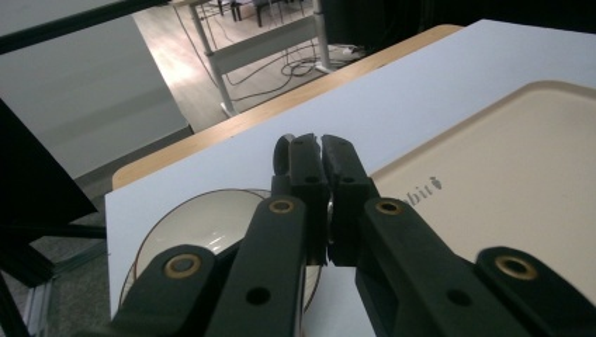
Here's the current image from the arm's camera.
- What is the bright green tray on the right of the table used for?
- The tray is beige, not green.
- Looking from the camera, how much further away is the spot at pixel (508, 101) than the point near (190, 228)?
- 5.3 in
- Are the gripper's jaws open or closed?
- The gripper's jaws look closed or nearly closed, with their tips together.
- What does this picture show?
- A dark gripper reaches over a white-topped table with a round cream dish with a brown rim on the left and a beige tray on the right, with cables on the floor in the background.
